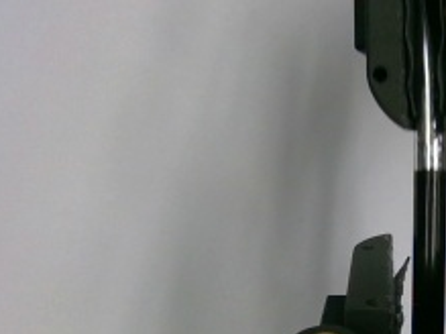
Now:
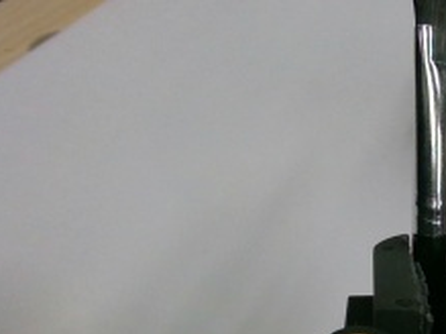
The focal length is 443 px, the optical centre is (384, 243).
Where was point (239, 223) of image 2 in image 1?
[19, 227]
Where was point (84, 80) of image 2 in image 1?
out of view
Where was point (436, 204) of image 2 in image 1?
moved
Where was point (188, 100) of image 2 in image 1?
out of view
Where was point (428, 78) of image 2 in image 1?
moved
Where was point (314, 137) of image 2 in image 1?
[91, 82]
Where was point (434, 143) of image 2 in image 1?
moved
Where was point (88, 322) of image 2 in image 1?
out of view
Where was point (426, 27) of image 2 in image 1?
moved
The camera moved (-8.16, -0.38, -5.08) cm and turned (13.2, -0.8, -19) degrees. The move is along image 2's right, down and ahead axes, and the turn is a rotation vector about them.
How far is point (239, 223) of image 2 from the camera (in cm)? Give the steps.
In image 1: (19, 227)
Lens distortion: too large to triangulate
Depth by eye ≈ 26.7 cm
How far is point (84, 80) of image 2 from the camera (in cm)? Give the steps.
In image 1: out of view, so can't triangulate
Depth by eye ≈ 32.0 cm
